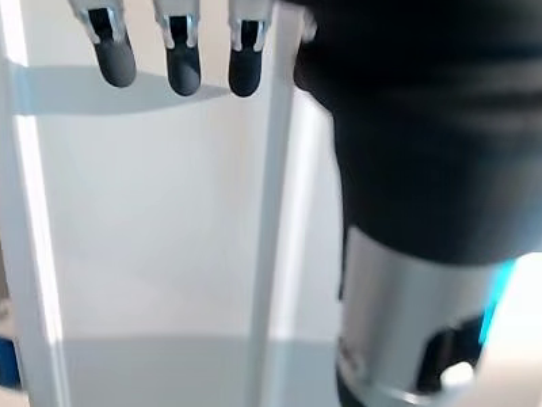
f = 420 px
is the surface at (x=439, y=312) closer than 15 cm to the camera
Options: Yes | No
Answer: Yes
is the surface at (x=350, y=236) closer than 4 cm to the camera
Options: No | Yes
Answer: No
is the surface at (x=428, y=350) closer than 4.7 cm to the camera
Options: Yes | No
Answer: No
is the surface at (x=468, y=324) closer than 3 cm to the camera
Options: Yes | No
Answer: No
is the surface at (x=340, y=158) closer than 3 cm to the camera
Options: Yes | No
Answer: No
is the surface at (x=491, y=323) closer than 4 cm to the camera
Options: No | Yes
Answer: No
